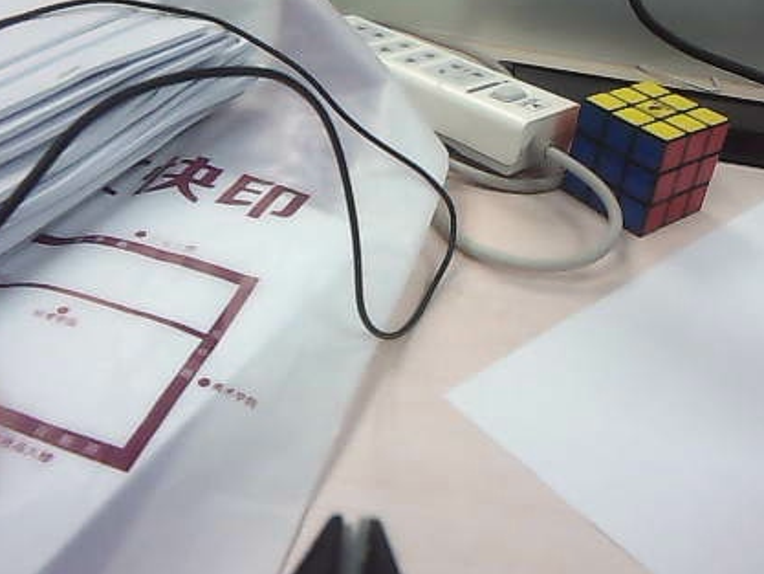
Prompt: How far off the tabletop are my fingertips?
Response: The drop is 15.0 cm.

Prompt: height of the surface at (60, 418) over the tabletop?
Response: Its height is 2.7 cm.

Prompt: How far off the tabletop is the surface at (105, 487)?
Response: It's 2.3 cm up.

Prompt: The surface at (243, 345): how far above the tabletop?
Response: It's 2.5 cm up.

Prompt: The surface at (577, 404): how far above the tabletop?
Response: It's 0.0 cm up.

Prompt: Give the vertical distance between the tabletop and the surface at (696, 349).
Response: Its height is 0.0 cm.

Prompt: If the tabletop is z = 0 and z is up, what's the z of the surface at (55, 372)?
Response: Its height is 2.8 cm.

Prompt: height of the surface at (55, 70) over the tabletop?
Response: Its height is 7.9 cm.

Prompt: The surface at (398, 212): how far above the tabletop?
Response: It's 2.8 cm up.

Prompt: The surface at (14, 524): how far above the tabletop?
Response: It's 2.4 cm up.

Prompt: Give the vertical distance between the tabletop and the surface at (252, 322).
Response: It's 2.6 cm up.

